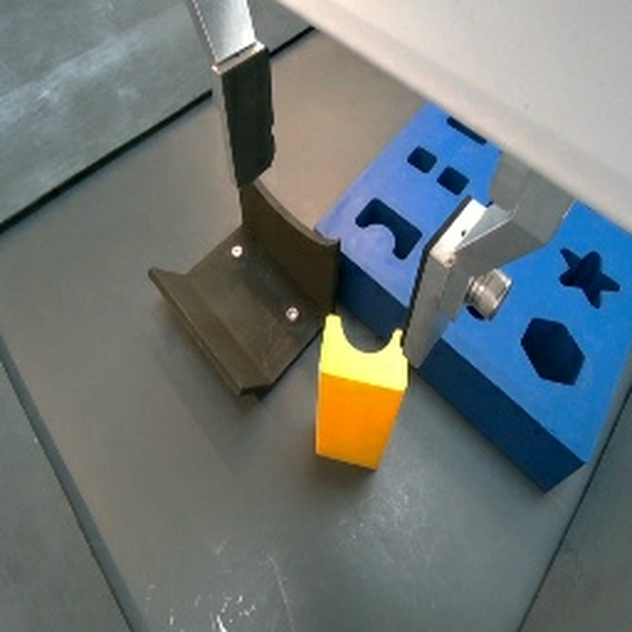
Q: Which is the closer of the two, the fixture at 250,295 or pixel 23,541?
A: pixel 23,541
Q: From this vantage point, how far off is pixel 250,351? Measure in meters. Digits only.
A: 0.320
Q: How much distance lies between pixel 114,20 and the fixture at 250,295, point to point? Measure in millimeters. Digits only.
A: 298
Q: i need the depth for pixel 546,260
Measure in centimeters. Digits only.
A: 30.7
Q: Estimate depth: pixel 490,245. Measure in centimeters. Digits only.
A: 9.6
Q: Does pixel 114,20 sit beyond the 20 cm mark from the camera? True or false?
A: True
